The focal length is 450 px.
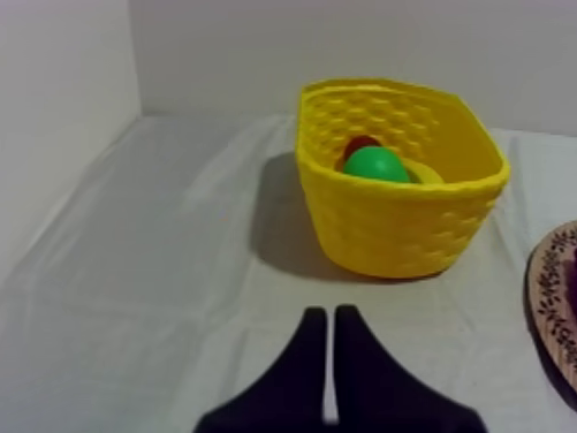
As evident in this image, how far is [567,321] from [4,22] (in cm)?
64.8

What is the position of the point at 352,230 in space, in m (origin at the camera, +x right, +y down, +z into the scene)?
(0.054, 0.012, 0.375)

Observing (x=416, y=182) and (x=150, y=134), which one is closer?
(x=416, y=182)

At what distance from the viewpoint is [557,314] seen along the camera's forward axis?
34.7 cm

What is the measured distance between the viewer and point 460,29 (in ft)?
1.985

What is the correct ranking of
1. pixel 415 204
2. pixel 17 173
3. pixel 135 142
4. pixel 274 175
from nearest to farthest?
pixel 415 204, pixel 17 173, pixel 274 175, pixel 135 142

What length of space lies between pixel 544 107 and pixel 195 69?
58.9 centimetres

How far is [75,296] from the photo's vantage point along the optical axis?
41.0 centimetres

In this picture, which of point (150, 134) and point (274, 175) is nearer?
point (274, 175)

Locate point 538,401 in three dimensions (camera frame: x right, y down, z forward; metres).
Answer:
(0.194, 0.146, 0.288)

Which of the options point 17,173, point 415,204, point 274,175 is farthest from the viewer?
point 274,175

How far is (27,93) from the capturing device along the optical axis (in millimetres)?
450

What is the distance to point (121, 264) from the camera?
446 millimetres

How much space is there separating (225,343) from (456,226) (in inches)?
8.68

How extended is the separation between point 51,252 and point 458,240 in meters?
0.442

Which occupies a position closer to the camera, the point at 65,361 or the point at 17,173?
the point at 65,361

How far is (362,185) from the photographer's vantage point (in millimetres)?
336

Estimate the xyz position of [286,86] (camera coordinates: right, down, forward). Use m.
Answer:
(-0.005, -0.209, 0.701)

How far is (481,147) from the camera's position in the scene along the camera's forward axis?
0.413m

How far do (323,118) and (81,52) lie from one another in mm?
356

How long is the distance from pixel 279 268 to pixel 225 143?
0.279 metres

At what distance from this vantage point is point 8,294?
41.3 centimetres

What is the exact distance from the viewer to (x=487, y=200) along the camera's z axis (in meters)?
0.357
